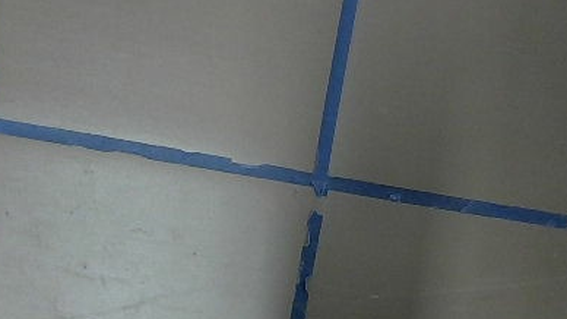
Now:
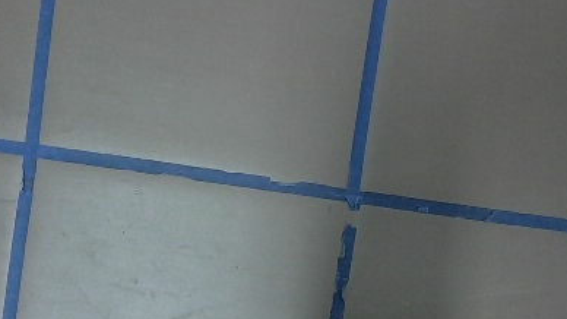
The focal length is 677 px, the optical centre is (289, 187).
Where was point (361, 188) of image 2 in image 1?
[329, 172]
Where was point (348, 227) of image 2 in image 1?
[314, 214]
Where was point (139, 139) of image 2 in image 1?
[90, 113]
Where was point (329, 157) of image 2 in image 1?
[296, 138]
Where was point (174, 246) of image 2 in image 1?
[127, 230]
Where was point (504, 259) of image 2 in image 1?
[480, 253]
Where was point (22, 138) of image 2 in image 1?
out of view
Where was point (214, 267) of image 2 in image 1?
[169, 253]
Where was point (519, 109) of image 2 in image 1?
[503, 92]
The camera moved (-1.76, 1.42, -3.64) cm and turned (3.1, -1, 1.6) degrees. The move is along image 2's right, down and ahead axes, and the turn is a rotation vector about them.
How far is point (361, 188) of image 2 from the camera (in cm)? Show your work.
Match in image 1: (329, 172)
Lens distortion: small
With the camera's turn undone = (329, 172) rotated by (-3.1, 1, -1.6) degrees = (341, 207)
Shift in x = 341 - 361 = -20 px
Pixels from centre = 341 - 289 = 52 px
Depth = (focal length * move right - pixels from centre * move ahead) / shift = (677 * (-1.76) - 52 * (-3.64)) / (-20) = (-1191.52 - (-189.28)) / (-20) = -1002.24 / (-20) = 50.1 cm
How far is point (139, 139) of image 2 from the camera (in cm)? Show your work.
Match in image 1: (90, 113)
Lens distortion: small
With the camera's turn undone = (90, 113) rotated by (-3.1, 1, -1.6) degrees = (102, 156)
Shift in x = 102 - 139 = -37 px
Pixels from centre = 102 - 289 = -187 px
Depth = (focal length * move right - pixels from centre * move ahead) / shift = (677 * (-1.76) - (-187) * (-3.64)) / (-37) = (-1191.52 - 680.68) / (-37) = -1872.2 / (-37) = 50.6 cm
